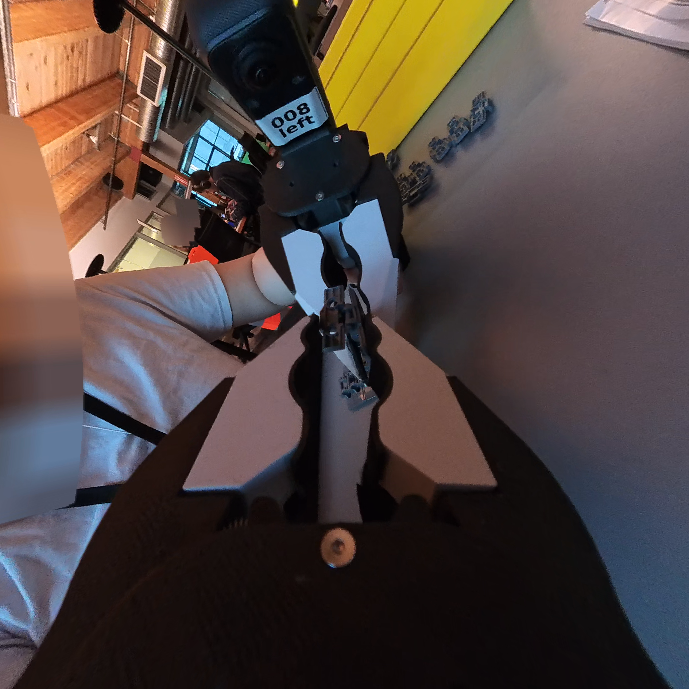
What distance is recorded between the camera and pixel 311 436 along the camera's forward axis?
24.4 centimetres

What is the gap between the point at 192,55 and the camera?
6.716 ft

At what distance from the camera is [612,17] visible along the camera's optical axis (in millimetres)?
160

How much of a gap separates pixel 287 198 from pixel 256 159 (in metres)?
3.59

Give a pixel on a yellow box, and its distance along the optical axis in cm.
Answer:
(403, 57), 27.8 cm

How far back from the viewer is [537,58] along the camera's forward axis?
201 millimetres

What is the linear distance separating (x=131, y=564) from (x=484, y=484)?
6.9 cm

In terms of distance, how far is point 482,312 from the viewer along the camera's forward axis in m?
0.16

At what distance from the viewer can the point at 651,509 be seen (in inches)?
3.42

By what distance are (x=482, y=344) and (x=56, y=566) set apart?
14.80 inches

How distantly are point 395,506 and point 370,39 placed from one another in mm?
380

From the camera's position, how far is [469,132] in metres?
0.24

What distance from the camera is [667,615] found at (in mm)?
78

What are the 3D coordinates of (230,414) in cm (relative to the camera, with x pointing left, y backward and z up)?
(3.2, -8.1, -1.9)

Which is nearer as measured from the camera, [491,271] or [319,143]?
[491,271]

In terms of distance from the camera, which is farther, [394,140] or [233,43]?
[394,140]

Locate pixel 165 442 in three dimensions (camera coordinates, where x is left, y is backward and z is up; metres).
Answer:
(0.045, -0.074, -0.025)

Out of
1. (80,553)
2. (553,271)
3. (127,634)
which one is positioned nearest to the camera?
(127,634)
